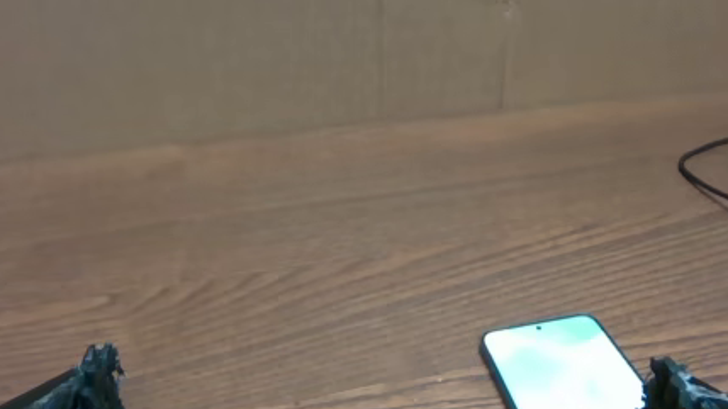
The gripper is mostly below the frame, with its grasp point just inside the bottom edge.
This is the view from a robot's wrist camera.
Relative to the gripper, the phone is on the right.
In the gripper's forward direction, the gap from the tips to the phone measures 6 inches.
